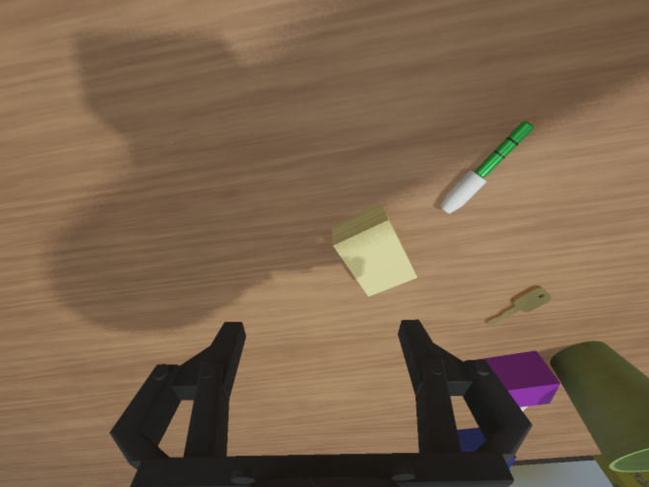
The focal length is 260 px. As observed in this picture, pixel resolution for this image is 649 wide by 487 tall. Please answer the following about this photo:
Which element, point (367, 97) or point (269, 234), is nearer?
point (367, 97)

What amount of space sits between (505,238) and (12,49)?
0.267m

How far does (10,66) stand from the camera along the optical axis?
0.108 meters

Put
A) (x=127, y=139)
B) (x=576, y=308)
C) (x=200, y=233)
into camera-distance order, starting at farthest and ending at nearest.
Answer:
(x=576, y=308), (x=200, y=233), (x=127, y=139)

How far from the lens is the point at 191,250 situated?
0.553ft

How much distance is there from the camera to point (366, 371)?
26.3 cm

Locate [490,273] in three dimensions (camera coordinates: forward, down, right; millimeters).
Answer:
(186, 21, 119)

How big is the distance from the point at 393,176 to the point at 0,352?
0.367 meters

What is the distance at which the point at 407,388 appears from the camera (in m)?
0.287

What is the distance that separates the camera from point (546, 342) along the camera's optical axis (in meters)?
0.239

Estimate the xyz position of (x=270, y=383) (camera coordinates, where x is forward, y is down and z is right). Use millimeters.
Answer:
(274, 148, -58)

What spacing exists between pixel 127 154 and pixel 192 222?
0.046m

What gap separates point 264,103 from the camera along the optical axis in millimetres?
119

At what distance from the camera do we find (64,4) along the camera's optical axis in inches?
3.83

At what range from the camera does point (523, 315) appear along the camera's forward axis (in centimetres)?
21.5

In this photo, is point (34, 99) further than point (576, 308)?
No

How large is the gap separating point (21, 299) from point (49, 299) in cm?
2.0
